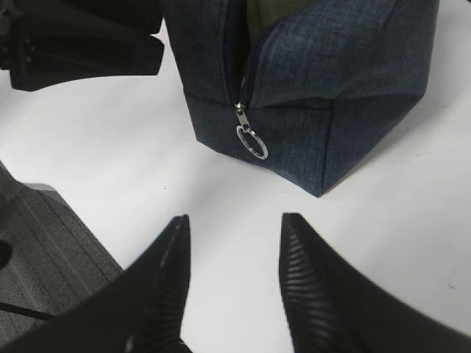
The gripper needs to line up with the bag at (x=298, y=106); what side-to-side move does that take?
4.1 centimeters to the right.

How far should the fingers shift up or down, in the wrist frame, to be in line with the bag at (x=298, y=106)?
1.4 centimeters up.

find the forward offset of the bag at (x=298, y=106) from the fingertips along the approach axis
Approx. 11.2 centimeters.

